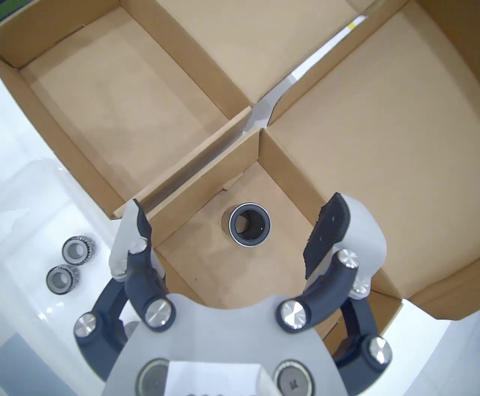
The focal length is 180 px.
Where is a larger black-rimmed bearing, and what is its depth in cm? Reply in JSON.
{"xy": [245, 222], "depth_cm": 27.0}
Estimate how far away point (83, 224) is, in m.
0.238
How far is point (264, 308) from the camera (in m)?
0.059
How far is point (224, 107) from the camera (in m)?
0.267
